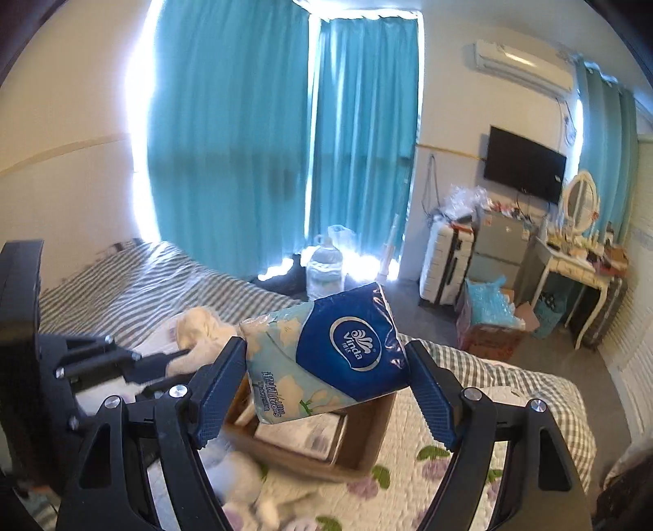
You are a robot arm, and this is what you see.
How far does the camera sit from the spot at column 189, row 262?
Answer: 755 millimetres
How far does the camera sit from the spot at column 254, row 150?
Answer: 1425 millimetres
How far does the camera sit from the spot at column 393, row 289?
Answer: 1997 millimetres
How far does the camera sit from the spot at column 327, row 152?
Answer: 2013 millimetres
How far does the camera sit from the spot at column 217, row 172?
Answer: 1220 millimetres
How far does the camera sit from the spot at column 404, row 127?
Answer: 1734 millimetres
